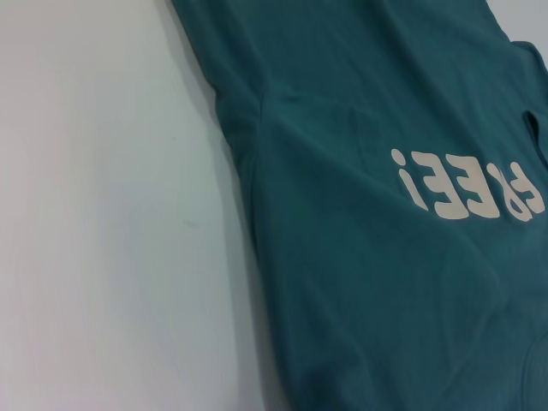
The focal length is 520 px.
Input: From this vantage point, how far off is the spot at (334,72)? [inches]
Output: 14.0 in.
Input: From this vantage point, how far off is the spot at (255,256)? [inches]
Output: 9.4 in.
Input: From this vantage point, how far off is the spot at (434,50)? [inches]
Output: 18.4 in.
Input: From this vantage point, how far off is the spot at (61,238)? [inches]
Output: 7.7 in.
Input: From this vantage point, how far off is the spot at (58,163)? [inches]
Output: 8.3 in.
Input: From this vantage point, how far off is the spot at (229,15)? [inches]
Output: 12.6 in.
